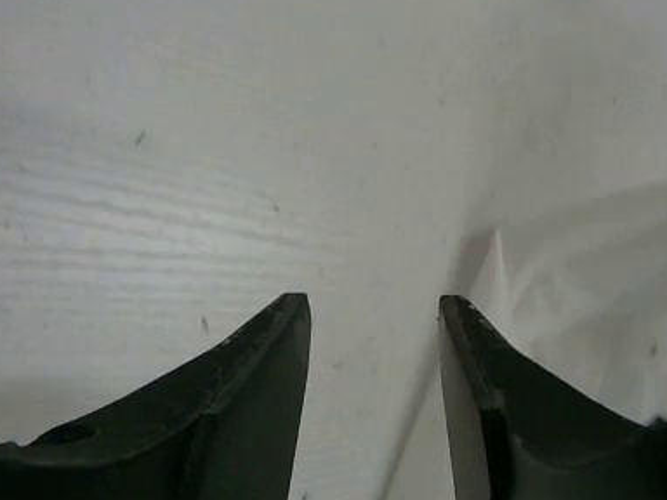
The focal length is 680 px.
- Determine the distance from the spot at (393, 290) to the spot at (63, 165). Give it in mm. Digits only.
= 136
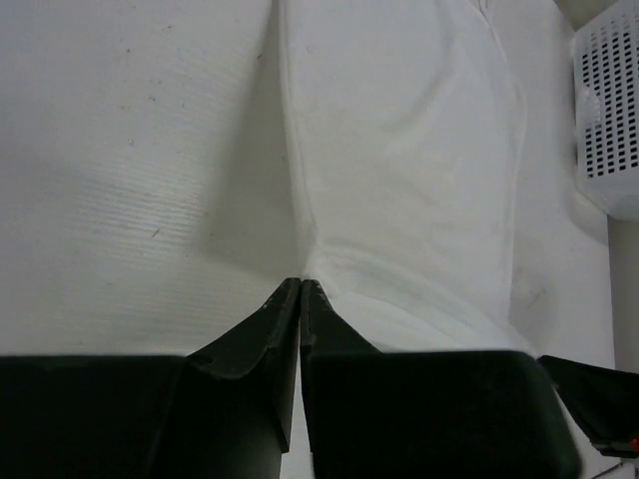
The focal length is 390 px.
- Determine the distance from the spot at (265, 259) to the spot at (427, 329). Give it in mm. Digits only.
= 168
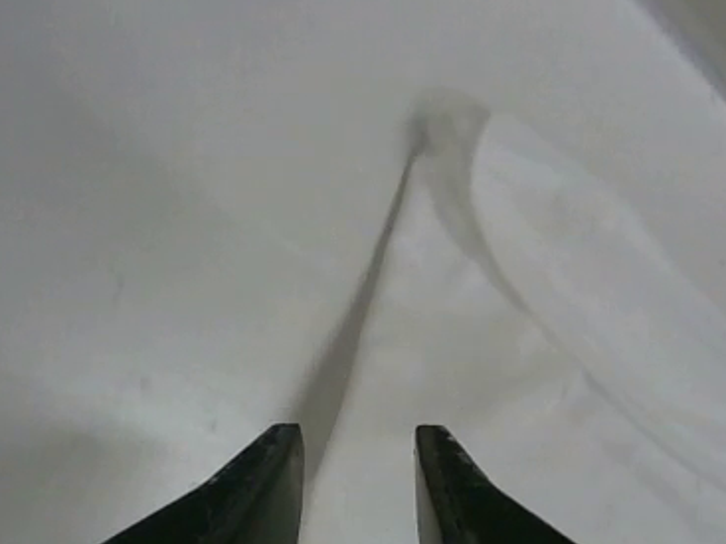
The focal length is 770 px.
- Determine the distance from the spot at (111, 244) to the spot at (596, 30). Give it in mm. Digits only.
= 240
